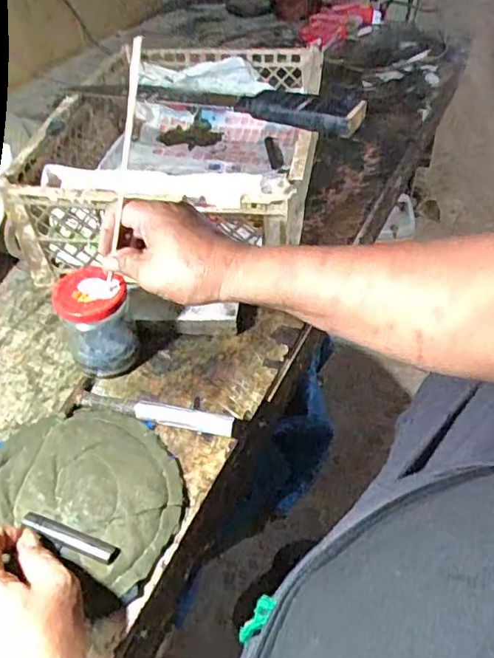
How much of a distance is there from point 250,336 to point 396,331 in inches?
8.70

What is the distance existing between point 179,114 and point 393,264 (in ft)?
1.976

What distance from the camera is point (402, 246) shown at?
38.7cm

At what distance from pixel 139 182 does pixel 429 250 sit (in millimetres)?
330

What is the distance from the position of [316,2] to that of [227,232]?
34.38 inches

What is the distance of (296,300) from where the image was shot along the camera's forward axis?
410 millimetres

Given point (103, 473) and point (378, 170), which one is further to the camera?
point (378, 170)

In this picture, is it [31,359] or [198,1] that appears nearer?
[31,359]

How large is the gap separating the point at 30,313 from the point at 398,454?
1.358 feet

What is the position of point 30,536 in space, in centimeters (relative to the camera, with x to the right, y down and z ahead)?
(-15.6, 14.9, 40.4)

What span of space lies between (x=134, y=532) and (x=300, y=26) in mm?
1080

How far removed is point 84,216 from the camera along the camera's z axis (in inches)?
22.83

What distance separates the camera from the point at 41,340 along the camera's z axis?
586 mm

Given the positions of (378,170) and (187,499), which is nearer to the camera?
(187,499)

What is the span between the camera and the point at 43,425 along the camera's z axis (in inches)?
19.95

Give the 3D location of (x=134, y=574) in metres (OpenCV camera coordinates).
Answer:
(-0.082, 0.179, 0.410)

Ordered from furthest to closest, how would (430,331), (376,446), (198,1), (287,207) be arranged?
(198,1), (376,446), (287,207), (430,331)

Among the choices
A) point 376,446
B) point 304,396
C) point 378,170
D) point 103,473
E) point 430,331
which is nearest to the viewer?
point 430,331

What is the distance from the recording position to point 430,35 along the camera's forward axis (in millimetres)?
1152

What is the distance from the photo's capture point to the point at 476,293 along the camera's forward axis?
0.358 metres

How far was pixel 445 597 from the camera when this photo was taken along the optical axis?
24.8 cm

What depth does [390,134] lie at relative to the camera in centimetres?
88.7

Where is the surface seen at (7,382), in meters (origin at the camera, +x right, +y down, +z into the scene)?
(-0.234, 0.053, 0.544)
